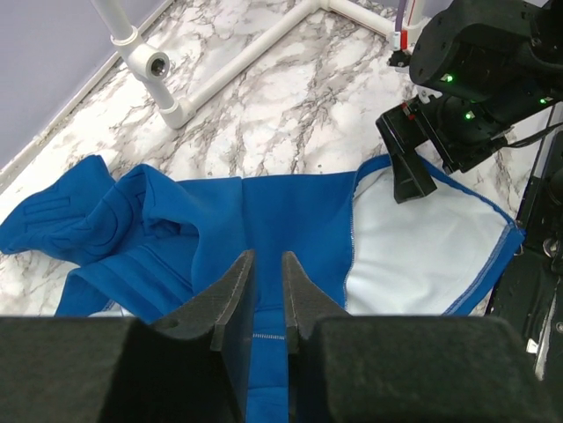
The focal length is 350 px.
Does pixel [18, 288] or pixel [33, 157] sit farther from the camera? Reply in plain English.
=> It would be pixel [33, 157].
Does pixel [181, 145] or pixel [466, 137] sit farther from the camera? Reply in plain English.
=> It would be pixel [181, 145].
Does pixel [33, 92] or pixel [493, 55] sit farther from the camera? Reply in plain English.
=> It would be pixel [33, 92].
Please report the distance between the lens and pixel [287, 115]. A rough figure will do. Reply in plain English.
=> Roughly 559mm.
Q: distance between pixel [493, 55] and pixel [466, 137]? A rough figure will do. Reply in plain English.
=> About 106mm apart.
What's the straight distance from pixel [287, 115] over to pixel [33, 157]? A rough figure will do. Reply in plain English.
=> My estimate is 431mm.
